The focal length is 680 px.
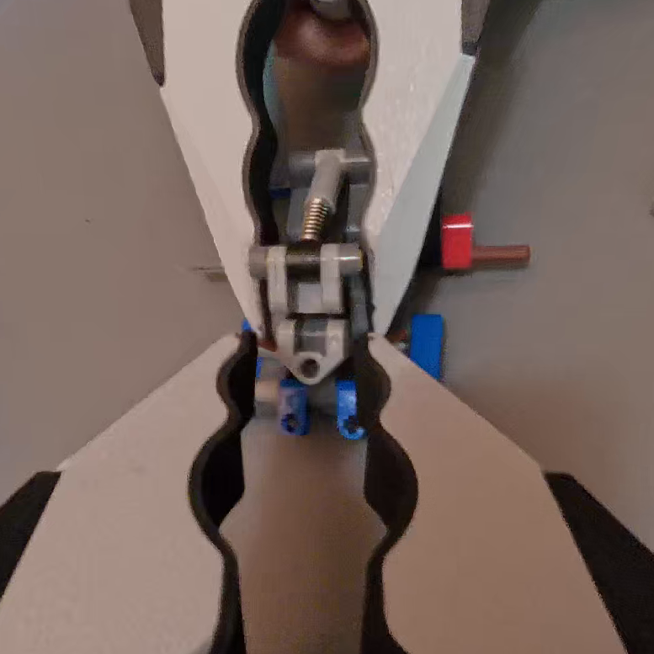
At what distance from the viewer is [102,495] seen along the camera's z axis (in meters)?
0.089

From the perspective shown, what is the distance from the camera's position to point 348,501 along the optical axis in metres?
0.179

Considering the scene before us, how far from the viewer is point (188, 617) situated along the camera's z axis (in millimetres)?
71

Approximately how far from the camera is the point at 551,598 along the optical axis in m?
0.075

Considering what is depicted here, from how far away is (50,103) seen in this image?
30.5cm

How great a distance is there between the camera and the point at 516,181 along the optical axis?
0.743ft

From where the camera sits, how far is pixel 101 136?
0.933 feet

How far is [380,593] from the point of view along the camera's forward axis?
7.5cm
